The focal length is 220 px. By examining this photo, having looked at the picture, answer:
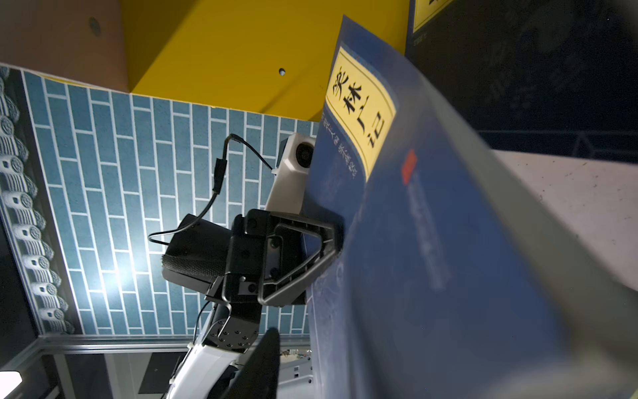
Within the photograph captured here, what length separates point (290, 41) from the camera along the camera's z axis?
0.658 feet

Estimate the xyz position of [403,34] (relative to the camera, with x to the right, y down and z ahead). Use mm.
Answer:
(75, -154, 213)

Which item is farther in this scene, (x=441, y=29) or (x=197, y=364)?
(x=197, y=364)

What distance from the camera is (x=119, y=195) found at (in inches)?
21.77

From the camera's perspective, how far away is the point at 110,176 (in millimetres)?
538

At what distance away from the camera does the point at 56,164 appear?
51.5cm

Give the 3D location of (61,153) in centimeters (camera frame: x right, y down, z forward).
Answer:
(-59.6, -11.7, 51.1)

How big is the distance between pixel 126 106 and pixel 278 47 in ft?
1.66

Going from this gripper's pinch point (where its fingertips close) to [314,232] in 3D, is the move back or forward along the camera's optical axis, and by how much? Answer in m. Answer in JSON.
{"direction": "forward", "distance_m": 0.035}

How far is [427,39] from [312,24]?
0.10 meters

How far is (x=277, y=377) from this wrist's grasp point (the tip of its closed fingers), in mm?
24

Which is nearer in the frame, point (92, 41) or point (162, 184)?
point (92, 41)

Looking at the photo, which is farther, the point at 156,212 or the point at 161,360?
the point at 161,360

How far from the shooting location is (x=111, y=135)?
514 mm

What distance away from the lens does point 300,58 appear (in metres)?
0.20

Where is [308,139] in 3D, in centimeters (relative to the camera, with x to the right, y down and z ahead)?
(-1.3, -5.5, 19.3)

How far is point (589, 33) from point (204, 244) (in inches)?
10.13

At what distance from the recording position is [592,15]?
7.8 cm

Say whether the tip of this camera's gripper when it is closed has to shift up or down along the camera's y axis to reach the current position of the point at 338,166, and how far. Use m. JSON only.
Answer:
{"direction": "up", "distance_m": 0.072}

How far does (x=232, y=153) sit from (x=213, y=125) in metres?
0.07

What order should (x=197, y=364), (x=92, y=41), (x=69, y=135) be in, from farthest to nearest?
1. (x=69, y=135)
2. (x=197, y=364)
3. (x=92, y=41)

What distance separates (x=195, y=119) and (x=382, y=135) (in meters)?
0.57

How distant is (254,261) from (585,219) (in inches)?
11.13

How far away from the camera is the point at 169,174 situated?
0.56 meters

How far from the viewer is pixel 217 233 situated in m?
0.22

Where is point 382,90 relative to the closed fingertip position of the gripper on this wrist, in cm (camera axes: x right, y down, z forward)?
(2.6, -9.7, 0.1)

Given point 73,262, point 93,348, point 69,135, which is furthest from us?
point 93,348
